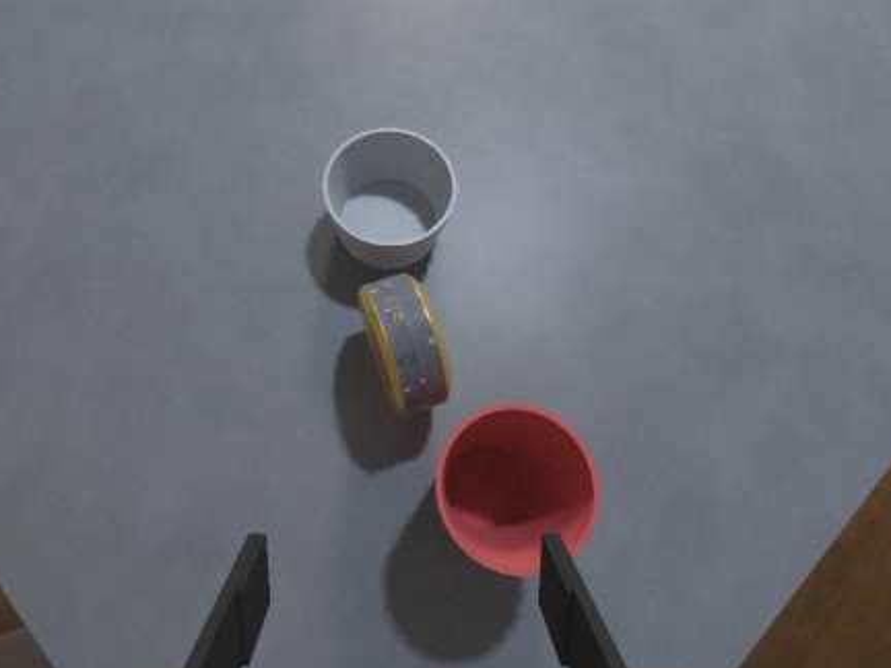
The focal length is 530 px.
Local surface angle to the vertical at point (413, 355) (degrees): 67°
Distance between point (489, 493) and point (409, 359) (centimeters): 11.9 cm
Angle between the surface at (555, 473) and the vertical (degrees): 8°
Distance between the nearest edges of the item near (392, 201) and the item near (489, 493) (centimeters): 12.1 cm
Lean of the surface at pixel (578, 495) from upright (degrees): 8°
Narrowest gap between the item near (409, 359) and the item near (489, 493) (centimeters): 2.1 cm
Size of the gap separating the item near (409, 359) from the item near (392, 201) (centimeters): 1.9 cm
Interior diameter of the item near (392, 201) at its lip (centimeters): 8.4 cm
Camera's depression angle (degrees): 73°
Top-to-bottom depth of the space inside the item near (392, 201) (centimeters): 4.9 cm
